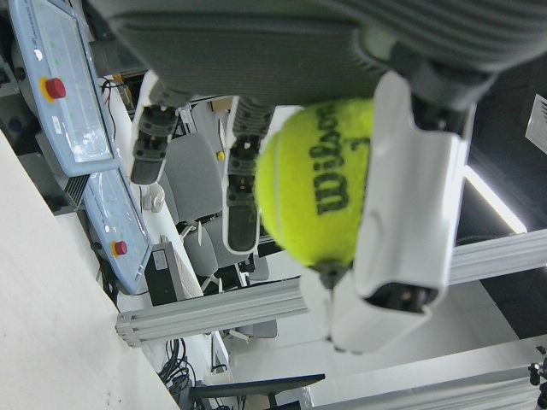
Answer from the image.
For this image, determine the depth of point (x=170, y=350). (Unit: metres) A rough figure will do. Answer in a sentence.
The range from the camera to point (x=170, y=350) is 1.00 meters.
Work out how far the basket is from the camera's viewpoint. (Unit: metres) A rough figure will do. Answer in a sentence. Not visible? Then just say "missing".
missing
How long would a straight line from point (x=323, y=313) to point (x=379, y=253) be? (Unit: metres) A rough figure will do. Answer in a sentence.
Measured point to point, point (x=323, y=313) and point (x=379, y=253) are 0.03 meters apart.
